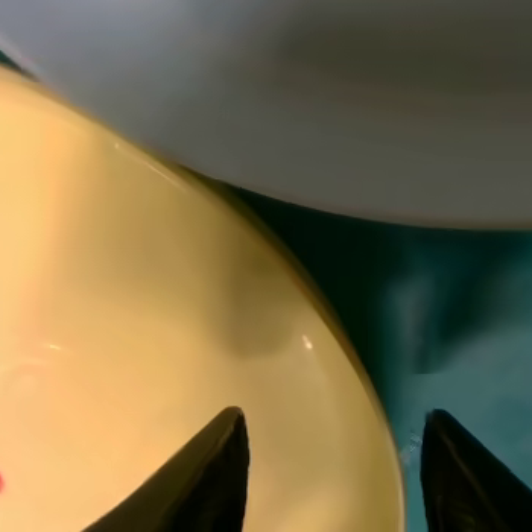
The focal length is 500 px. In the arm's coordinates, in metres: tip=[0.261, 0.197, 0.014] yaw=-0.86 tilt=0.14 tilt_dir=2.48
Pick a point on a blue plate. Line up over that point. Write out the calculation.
Blue plate: at (459, 107)
Going straight down, the gripper lands at: (342, 386)
Gap right in the image ≈ 0.019 m
Gap up in the image ≈ 0.059 m
Image right, in the arm's axes = (cos(yaw), sin(yaw)) = (cos(-0.86), sin(-0.86)) = (0.652, -0.758)
Image up, in the arm's axes = (-sin(yaw), cos(yaw)) = (0.758, 0.652)
Move = gap right × image right + gap up × image up = 0.019 × (0.652, -0.758) + 0.059 × (0.758, 0.652) = (0.057, 0.024) m
New position = tip + move = (0.261, 0.197) + (0.057, 0.024) = (0.318, 0.221) m
Distance to move = √(0.057² + 0.024²) = 0.062 m
Lined up before the move (within 0.02 m)? 0.062 ≥ 0.02, so no
